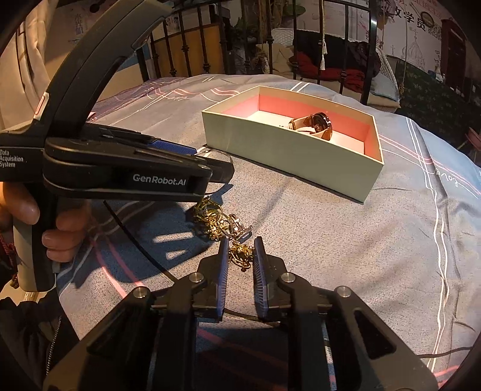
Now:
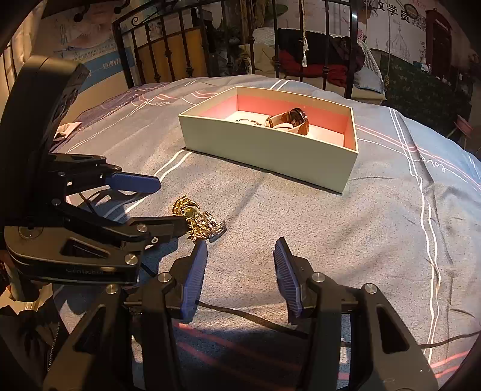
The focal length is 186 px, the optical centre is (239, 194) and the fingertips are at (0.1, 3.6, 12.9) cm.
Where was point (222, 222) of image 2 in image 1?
[248, 225]
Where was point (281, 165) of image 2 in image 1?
[306, 170]
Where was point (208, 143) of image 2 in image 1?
[231, 142]
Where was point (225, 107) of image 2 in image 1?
[247, 106]
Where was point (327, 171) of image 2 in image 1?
[350, 180]
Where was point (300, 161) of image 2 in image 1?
[326, 168]
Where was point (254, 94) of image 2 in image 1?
[276, 95]
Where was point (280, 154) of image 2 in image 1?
[306, 159]
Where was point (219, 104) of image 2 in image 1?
[240, 103]
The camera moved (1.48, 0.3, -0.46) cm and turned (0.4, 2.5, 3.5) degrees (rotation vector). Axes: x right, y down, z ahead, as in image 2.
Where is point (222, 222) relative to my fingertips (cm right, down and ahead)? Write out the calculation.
Match in image 1: (248, 225)
Lens distortion: small
Corrected for the turn = (248, 225) rotated by (-0.4, -2.5, -3.5) degrees = (242, 226)
Shift in x = 242 - 222 = 20 px
Pixels from centre = 242 - 239 = 3 px
Depth = (focal length × move right - pixels from centre × move ahead) / shift = (186 × 1.48 - 3 × (-0.46)) / 20 = (275.28 - (-1.38)) / 20 = 276.66 / 20 = 13.8 cm
Right of the camera = (x - centre x) × depth / focal length = (222 - 239) × 13.8 / 186 = -1.3 cm
Down from the camera = (y - centre y) × depth / focal length = (222 - 194) × 13.8 / 186 = 2.1 cm
Offset = (right, down, depth) - fingertips = (-1.3, 2.1, 13.8) - (0.1, 3.6, 12.9) = (-1.4, -1.5, 0.9) cm
Would closing now pinch that exact spot? maybe
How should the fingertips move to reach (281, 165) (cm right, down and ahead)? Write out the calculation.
Match in image 1: (306, 170)
Lens distortion: too large to triangulate
Depth by eye ≈ 17.8 cm
Right of the camera = (x - centre x) × depth / focal length = (281 - 239) × 17.8 / 186 = 4.0 cm
Down from the camera = (y - centre y) × depth / focal length = (165 - 194) × 17.8 / 186 = -2.8 cm
Offset = (right, down, depth) - fingertips = (4.0, -2.8, 17.8) - (0.1, 3.6, 12.9) = (3.9, -6.4, 4.9) cm
Would closing now pinch that exact spot? no
